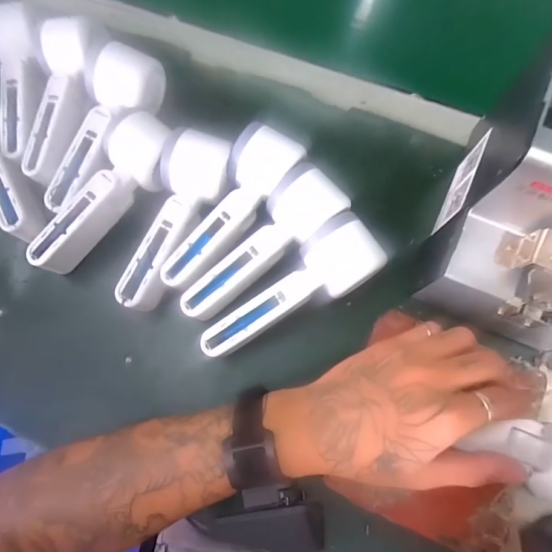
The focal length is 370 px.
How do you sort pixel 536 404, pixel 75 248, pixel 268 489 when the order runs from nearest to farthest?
pixel 268 489 → pixel 536 404 → pixel 75 248

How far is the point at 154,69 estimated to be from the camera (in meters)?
0.353

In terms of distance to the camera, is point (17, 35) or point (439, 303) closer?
point (439, 303)

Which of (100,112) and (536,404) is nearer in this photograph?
(536,404)

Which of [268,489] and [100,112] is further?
[100,112]

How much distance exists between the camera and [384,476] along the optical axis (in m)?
0.225

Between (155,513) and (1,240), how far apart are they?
0.886 feet

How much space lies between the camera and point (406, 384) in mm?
226

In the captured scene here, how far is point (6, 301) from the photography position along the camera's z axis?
0.338 metres

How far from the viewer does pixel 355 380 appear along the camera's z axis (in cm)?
24.5

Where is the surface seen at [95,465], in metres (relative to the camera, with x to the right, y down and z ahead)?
(-0.123, 0.130, 0.247)

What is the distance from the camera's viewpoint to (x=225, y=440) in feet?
0.801

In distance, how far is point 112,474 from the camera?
0.244 metres

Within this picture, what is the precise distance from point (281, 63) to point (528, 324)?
348mm

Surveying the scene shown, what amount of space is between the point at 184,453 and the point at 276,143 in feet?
0.828

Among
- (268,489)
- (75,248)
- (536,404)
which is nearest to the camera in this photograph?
(268,489)

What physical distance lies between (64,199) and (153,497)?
0.252m

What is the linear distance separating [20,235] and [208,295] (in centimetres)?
17.4

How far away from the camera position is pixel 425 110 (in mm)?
383

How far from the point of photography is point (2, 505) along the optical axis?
0.775 ft

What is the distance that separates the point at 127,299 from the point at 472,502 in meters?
0.303

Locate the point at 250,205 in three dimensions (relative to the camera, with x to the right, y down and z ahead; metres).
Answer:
(-0.022, -0.060, 0.326)

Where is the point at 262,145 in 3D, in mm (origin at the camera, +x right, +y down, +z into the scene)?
(-11, -110, 322)
